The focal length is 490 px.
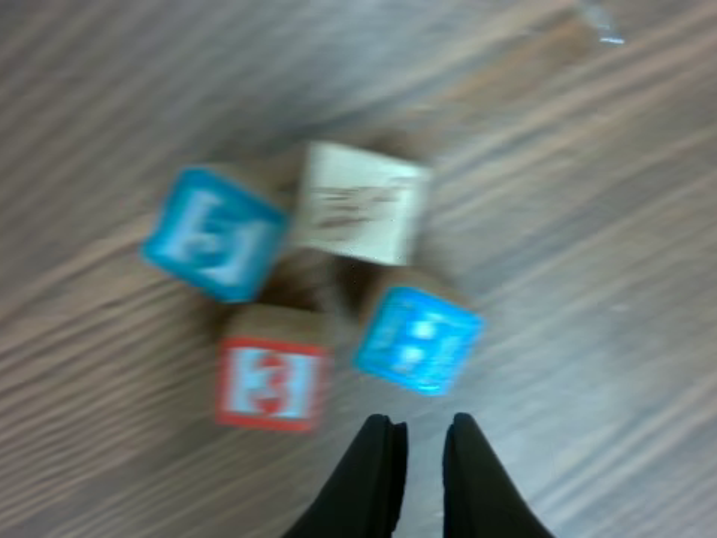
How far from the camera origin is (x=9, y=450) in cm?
19.0

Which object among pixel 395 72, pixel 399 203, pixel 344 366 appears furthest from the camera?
pixel 344 366

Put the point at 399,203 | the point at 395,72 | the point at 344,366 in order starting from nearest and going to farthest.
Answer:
the point at 399,203 → the point at 395,72 → the point at 344,366

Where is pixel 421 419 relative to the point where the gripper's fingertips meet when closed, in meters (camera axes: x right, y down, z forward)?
(0.016, 0.025, 0.094)

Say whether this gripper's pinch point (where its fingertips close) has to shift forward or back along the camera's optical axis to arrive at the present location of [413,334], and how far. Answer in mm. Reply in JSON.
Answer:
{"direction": "forward", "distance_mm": 54}

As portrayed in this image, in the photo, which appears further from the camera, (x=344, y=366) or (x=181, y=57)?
(x=344, y=366)

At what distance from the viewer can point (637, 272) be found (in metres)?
0.175

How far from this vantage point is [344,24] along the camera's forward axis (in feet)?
0.508

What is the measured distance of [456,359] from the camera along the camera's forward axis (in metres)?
0.152

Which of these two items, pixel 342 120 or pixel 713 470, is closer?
pixel 342 120

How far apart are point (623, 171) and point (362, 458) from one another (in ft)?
0.482

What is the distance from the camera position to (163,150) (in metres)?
0.164

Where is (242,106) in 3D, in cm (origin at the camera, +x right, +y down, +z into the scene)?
(-3.7, -5.2, 16.1)

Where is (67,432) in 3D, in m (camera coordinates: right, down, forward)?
(-0.106, 0.060, 0.189)

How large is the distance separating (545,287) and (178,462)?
0.509 feet

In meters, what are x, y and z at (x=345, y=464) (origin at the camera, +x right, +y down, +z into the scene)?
(-0.002, 0.029, 0.073)

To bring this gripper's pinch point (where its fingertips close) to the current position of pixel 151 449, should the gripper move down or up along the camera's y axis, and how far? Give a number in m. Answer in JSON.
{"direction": "down", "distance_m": 0.034}

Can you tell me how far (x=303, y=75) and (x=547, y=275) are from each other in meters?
0.111

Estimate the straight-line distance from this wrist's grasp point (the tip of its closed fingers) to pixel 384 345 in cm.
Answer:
5.6

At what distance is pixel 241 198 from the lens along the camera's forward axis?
0.452ft

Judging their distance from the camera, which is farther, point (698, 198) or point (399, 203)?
point (698, 198)

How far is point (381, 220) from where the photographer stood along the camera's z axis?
0.139 metres

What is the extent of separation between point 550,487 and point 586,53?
17.2cm

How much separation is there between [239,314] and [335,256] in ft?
0.124

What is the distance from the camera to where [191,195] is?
0.452 feet

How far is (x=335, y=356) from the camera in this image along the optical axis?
0.599ft

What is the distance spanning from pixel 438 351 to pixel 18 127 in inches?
5.87
